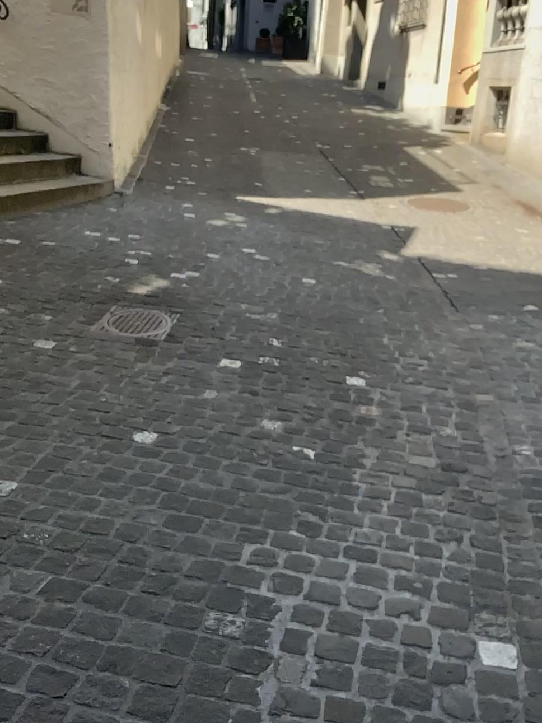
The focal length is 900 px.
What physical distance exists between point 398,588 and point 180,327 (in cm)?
240

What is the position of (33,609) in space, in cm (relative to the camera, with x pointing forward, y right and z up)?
(224, -59, -61)

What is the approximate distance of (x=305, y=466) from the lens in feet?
10.4

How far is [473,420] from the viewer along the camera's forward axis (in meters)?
3.80

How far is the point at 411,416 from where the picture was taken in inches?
149

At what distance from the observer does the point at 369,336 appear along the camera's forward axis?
4832 millimetres

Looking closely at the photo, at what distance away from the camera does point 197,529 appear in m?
2.69

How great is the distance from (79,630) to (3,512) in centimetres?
62

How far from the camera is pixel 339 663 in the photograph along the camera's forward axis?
215cm

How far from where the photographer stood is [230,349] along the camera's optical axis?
4.35m

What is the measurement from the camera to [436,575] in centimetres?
256

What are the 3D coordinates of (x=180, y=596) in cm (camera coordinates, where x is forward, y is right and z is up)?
(235, -24, -61)

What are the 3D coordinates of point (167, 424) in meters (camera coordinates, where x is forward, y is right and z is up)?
(3.40, -0.39, -0.24)

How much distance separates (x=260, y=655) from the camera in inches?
84.9
